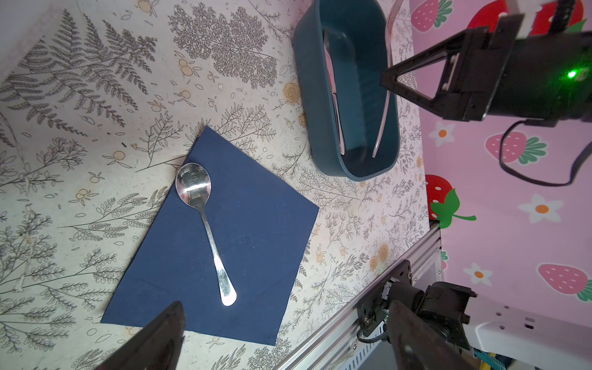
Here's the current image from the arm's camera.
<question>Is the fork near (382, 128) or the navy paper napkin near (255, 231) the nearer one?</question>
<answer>navy paper napkin</answer>
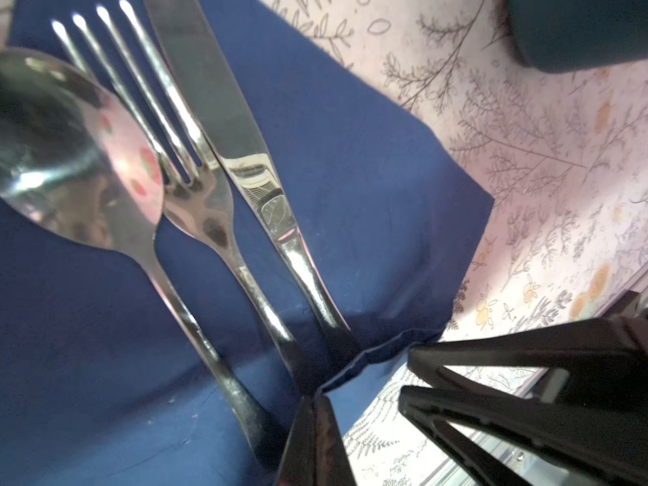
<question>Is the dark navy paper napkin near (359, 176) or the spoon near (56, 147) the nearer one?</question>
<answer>spoon</answer>
